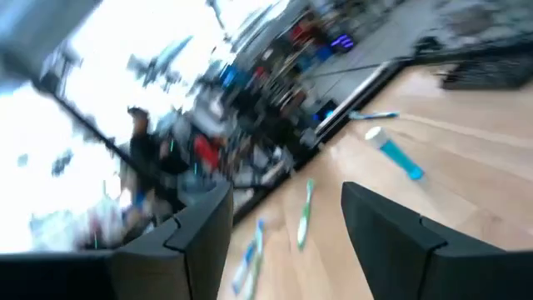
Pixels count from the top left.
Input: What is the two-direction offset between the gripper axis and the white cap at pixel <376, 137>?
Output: Right by 0.140m, down by 0.059m
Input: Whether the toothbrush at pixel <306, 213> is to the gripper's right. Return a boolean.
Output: True
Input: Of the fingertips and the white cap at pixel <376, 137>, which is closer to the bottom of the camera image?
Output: The fingertips
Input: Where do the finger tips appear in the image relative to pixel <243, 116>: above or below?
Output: Below
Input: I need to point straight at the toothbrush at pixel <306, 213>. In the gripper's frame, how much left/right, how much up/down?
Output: Right by 0.070m, down by 0.255m
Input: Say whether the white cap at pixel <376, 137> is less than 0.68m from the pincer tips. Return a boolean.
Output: True
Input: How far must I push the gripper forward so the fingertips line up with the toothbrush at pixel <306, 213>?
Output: 0.358m
